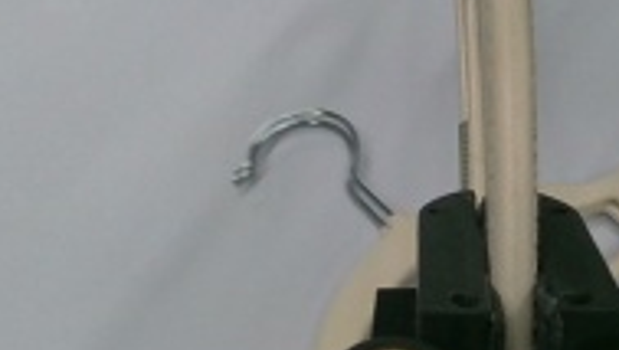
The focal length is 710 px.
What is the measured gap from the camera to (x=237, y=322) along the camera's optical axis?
0.275 m

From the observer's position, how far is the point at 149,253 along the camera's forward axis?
30.3 cm

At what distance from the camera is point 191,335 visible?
27.6cm

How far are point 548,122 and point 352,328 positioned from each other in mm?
126

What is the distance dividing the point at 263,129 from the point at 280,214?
0.048m

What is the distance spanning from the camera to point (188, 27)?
382mm

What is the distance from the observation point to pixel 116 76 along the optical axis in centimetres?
37.0

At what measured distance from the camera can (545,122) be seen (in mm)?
302

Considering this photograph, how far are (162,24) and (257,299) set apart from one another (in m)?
0.174

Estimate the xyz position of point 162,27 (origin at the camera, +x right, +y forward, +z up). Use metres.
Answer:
(-0.074, 0.386, 0.075)

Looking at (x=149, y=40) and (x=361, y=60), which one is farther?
(x=149, y=40)

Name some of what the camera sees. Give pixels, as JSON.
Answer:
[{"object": "raised hanger", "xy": [509, 125]}]

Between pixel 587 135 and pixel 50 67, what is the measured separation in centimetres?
26.5

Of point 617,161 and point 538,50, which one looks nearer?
point 617,161

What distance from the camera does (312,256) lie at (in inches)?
11.27

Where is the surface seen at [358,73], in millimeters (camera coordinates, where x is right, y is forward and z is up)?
(24, 340, 48)

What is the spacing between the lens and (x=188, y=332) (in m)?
0.277

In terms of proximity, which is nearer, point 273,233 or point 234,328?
point 234,328
